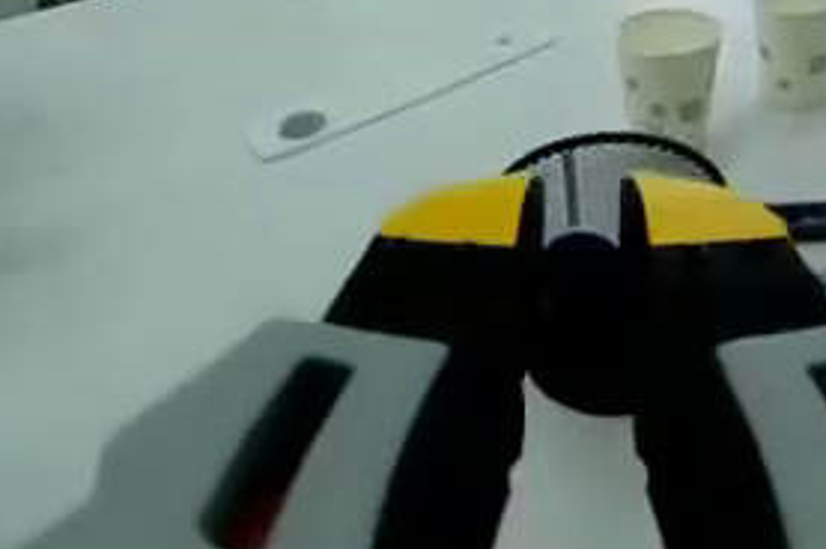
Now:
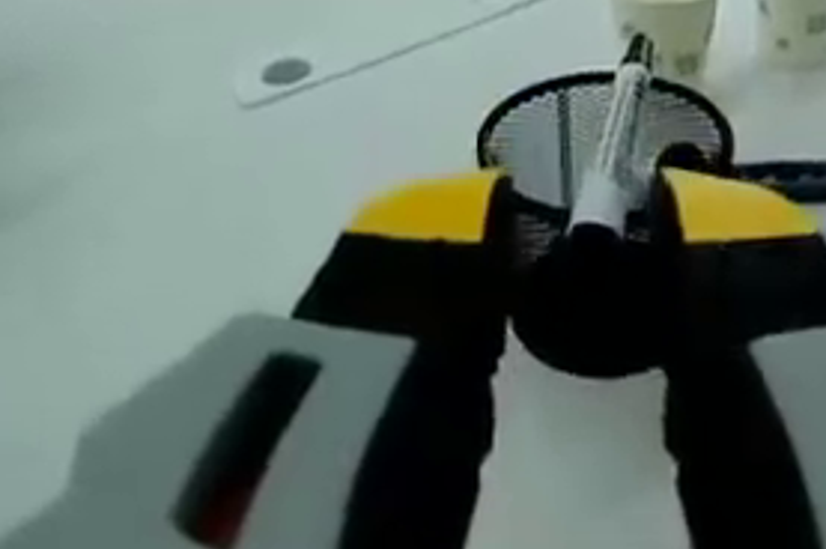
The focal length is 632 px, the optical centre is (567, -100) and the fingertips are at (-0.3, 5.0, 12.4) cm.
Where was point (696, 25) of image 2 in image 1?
[698, 73]
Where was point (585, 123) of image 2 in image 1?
[587, 181]
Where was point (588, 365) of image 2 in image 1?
[593, 405]
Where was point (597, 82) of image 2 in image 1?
[602, 142]
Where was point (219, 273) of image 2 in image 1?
[237, 313]
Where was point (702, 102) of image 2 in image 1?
[702, 161]
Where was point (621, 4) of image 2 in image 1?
[626, 57]
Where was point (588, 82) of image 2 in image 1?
[593, 142]
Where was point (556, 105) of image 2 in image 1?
[561, 166]
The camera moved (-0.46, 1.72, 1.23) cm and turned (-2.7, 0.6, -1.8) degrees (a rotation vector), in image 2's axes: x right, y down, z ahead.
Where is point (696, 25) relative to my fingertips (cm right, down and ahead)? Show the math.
In image 1: (698, 73)
Lens distortion: too large to triangulate
Depth: about 36.4 cm
Right of the camera: about 7.6 cm
Down from the camera: about 7.4 cm
Offset = (right, down, depth) - fingertips = (7.6, 7.4, 36.4) - (-0.3, 5.0, 12.4) = (7.9, 2.4, 24.0) cm
Between the fingers? no
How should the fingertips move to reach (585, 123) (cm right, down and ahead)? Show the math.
In image 1: (587, 181)
Lens distortion: too large to triangulate
Depth: about 24.7 cm
Right of the camera: about 0.8 cm
Down from the camera: about 9.1 cm
Offset = (right, down, depth) - fingertips = (0.8, 9.1, 24.7) - (-0.3, 5.0, 12.4) = (1.1, 4.1, 12.3) cm
Between the fingers? no
